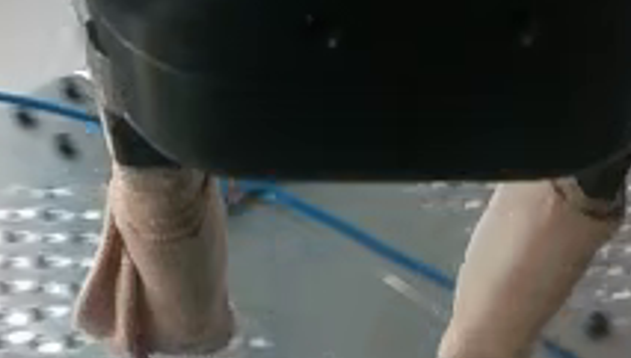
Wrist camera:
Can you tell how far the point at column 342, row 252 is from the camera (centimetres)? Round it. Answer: 41 centimetres
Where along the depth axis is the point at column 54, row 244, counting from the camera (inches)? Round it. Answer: 15 inches
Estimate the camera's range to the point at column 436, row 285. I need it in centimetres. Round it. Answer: 40 centimetres
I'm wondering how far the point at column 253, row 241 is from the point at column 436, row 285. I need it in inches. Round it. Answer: 3 inches
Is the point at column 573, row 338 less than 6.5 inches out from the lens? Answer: nope
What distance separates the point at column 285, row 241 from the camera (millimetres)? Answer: 406 millimetres
